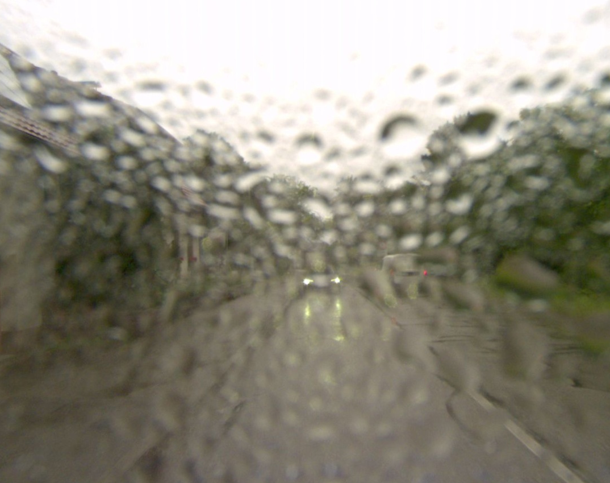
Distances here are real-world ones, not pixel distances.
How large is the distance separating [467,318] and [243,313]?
21.7 feet

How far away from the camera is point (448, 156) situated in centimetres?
4019

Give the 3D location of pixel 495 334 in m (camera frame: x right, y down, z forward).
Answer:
(4.06, 1.98, 10.69)

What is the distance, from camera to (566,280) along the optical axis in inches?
658

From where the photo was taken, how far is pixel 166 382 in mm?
7462

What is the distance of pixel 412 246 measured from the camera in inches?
1438

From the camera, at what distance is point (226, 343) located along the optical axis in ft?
35.6

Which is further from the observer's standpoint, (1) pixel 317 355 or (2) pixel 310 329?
(2) pixel 310 329

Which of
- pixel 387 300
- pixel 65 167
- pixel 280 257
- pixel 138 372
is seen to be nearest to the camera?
pixel 138 372

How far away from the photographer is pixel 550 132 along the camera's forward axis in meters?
18.4

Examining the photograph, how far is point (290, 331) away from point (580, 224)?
10.9 meters

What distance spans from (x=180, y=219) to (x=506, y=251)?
13728 millimetres

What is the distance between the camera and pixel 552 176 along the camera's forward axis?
17.9m

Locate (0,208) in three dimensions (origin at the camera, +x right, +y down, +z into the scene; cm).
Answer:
(-550, -57, 970)

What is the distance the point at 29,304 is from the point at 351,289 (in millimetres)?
19002

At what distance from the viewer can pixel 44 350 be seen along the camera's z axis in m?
10.8

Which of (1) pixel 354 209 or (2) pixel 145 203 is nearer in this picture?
(2) pixel 145 203

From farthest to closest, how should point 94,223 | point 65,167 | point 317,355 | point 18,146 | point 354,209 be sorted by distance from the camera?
1. point 354,209
2. point 65,167
3. point 94,223
4. point 18,146
5. point 317,355

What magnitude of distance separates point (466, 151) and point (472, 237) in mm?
19017

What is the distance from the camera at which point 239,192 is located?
52874mm

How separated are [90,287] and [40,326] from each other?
1366 mm

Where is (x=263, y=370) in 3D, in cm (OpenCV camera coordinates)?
(-64, 206, 815)

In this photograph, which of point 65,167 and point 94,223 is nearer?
point 94,223
